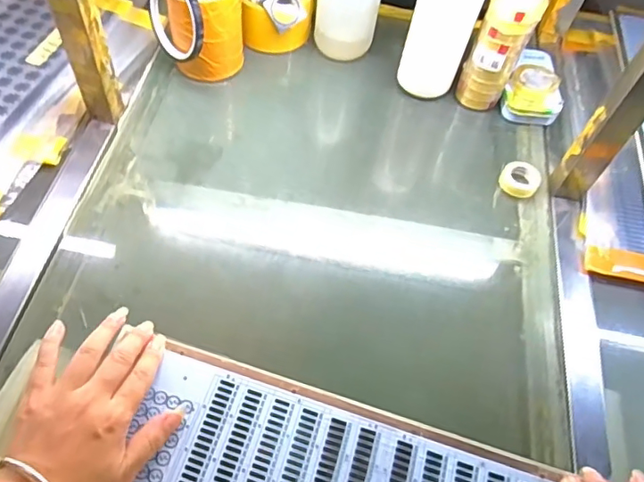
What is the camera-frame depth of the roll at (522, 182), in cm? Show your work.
Opposite edges: (497, 180), (542, 180)
Real size across the line of sight ≈ 4.7 cm
Apparent size = 542 − 497 = 45 px
Focal length ≈ 530 px
Depth = focal length × real size / apparent size = 530 × 4.7 / 45 = 55.4 cm
